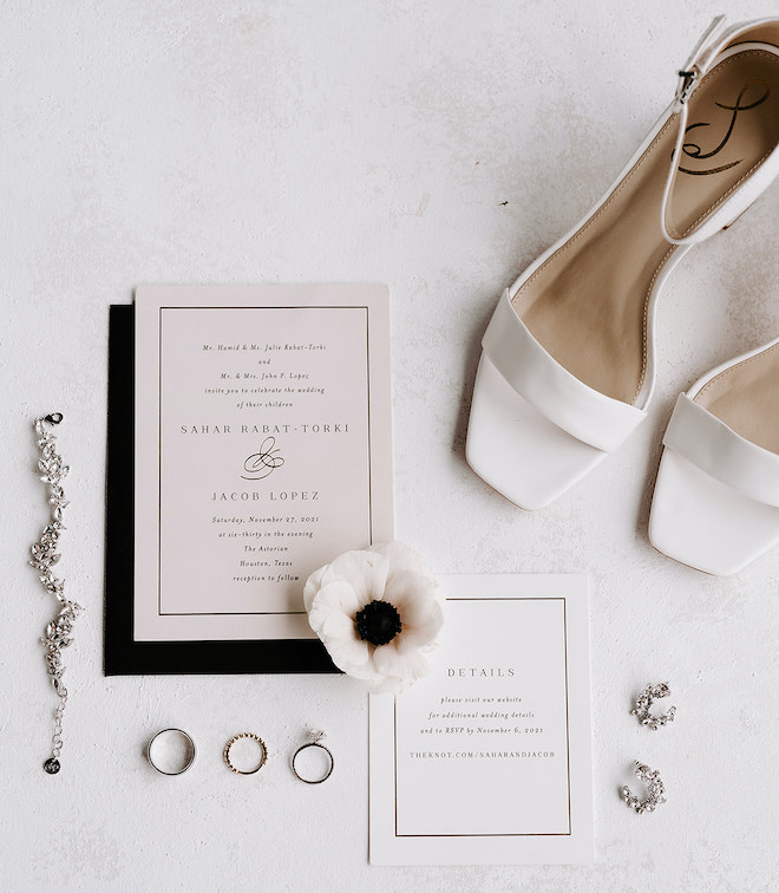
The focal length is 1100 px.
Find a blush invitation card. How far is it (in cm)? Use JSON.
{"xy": [255, 449], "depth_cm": 55.2}
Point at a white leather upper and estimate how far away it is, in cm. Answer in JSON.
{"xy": [555, 384], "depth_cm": 53.1}
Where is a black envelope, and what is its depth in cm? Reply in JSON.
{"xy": [122, 556], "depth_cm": 54.8}
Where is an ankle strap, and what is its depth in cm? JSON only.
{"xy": [681, 108], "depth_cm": 52.0}
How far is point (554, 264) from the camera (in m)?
0.553
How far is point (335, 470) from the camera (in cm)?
55.2
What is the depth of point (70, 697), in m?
0.545
